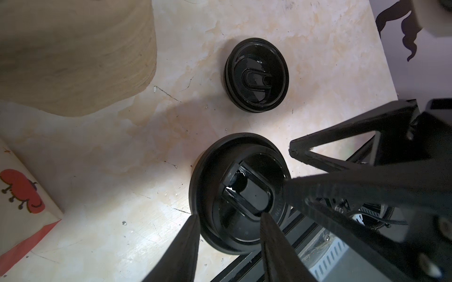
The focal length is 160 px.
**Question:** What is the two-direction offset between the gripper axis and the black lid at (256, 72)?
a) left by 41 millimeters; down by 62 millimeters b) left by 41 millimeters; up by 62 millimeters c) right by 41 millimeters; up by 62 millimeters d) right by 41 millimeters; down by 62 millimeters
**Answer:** c

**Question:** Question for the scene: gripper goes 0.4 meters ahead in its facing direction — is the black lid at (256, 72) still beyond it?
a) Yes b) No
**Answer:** b

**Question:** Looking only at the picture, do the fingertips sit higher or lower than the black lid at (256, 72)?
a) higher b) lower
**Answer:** b

